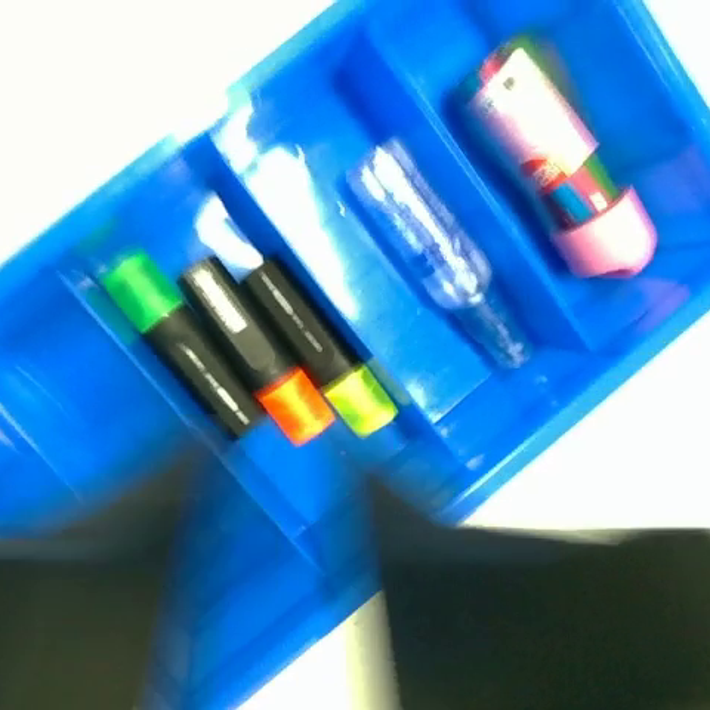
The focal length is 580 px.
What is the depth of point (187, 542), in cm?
9.8
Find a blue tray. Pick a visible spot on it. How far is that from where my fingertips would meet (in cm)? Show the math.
Where the fingertips would meet: pixel (274, 428), depth ≈ 14.9 cm
Blue tray: pixel (24, 407), depth ≈ 29.6 cm
Ahead = object depth − fingertip depth = 29.6 − 14.9 = 14.7 cm
Right of the fingertips ≈ -13.5 cm
Down from the fingertips ≈ 0.6 cm
Straight-line distance = √(ahead² + right² + down²) = √(14.7² + (-13.5)² + 0.6²) = 20.0 cm
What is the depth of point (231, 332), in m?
0.285
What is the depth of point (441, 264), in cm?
29.0
